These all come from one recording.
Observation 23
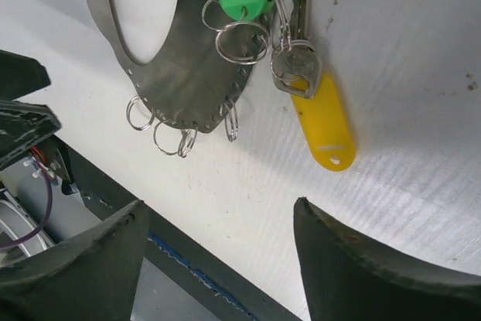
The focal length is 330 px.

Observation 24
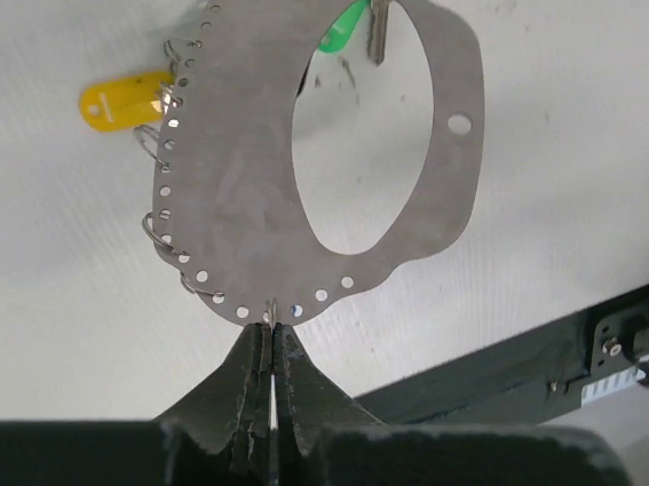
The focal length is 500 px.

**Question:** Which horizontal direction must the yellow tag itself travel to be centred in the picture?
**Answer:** Right

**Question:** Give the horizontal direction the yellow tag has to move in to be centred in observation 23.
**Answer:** Left

